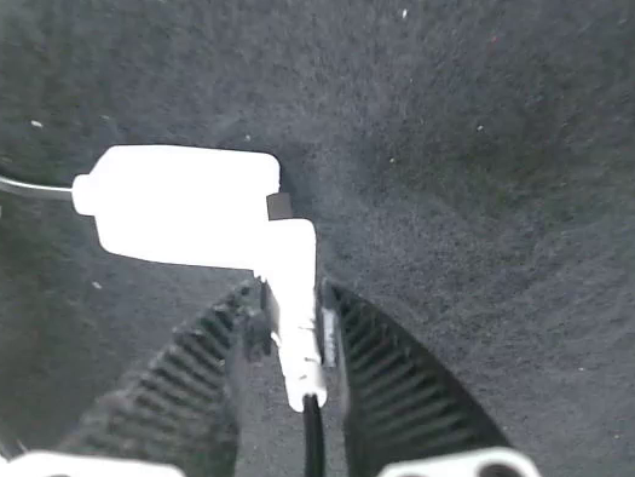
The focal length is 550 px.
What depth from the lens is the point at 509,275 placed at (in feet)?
0.577

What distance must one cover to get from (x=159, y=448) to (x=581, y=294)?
146mm

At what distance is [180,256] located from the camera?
6.14 inches

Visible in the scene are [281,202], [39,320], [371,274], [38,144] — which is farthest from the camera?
[39,320]

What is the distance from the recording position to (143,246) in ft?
0.509

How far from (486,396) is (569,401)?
0.031 m

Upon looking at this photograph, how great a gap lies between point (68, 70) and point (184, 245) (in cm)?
5.5

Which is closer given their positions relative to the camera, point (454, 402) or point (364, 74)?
point (454, 402)

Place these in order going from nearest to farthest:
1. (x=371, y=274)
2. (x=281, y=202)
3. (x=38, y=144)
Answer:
(x=281, y=202)
(x=38, y=144)
(x=371, y=274)

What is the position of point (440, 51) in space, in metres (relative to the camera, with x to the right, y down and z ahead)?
(0.031, -0.047, 0.136)

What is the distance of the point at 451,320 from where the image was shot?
0.619ft

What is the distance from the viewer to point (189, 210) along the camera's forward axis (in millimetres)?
147

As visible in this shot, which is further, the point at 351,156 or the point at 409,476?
the point at 351,156

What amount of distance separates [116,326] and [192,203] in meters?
0.077

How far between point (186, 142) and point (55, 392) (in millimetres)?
131

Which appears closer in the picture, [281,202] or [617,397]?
[281,202]

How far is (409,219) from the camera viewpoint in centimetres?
16.6

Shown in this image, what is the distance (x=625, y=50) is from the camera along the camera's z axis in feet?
0.438

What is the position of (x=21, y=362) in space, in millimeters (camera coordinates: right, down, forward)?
(-113, 47, 214)

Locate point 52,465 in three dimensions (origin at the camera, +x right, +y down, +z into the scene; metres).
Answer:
(-0.037, 0.031, 0.078)

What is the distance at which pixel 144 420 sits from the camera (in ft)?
0.289

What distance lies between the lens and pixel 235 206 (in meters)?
0.145
